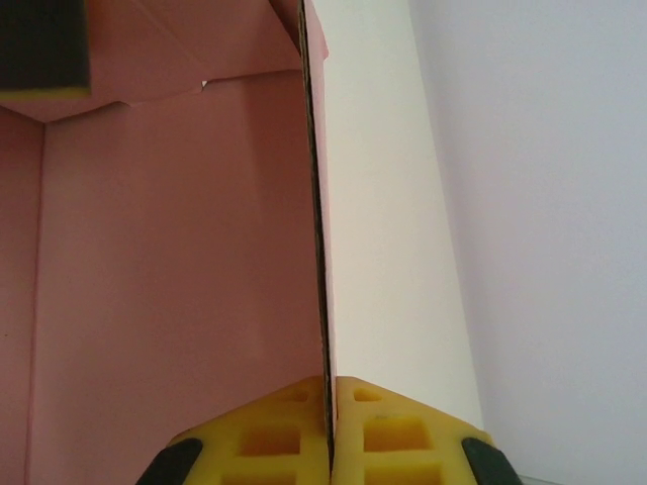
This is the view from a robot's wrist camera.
- Depth check: is pixel (42, 389) in front of pixel (499, 413) from the camera's point of view?
- yes
- Judge whether pixel (201, 396) lies more than 26 cm away from the camera.
- no
- Any idea how far pixel (150, 104) is from pixel (289, 356)?
- 11.3 cm
- is the camera less than 40 cm away from pixel (624, 407)
- no
